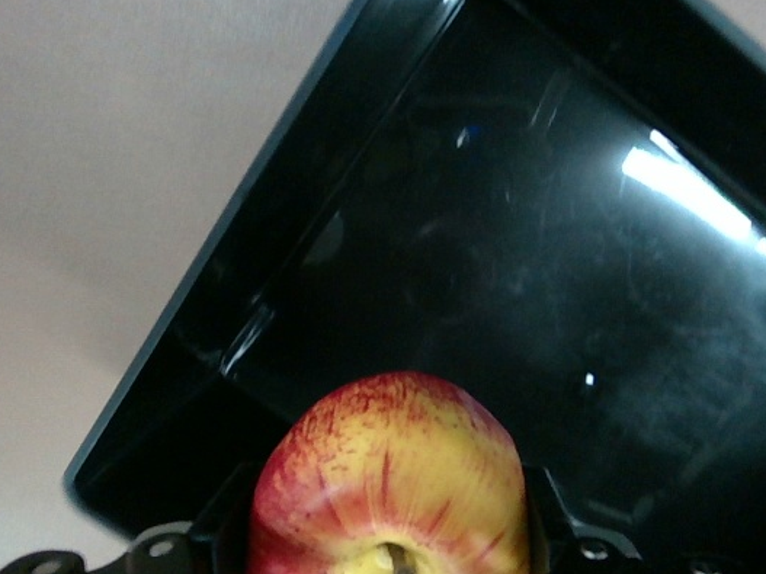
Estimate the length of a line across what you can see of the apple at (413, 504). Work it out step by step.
Physical span ≈ 6.7 cm
Edge pixels: (252, 504), (528, 504)
Apparent span = 528 - 252 = 276 px
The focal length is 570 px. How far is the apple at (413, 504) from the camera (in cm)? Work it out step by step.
Distance = focal length · physical span / apparent span = 570 · 6.7 / 276 = 13.8 cm
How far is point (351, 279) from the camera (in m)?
0.265
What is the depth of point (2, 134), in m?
0.262
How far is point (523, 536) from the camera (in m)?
0.135
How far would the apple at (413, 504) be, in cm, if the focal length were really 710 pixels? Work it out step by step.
Distance = focal length · physical span / apparent span = 710 · 6.7 / 276 = 17.2 cm
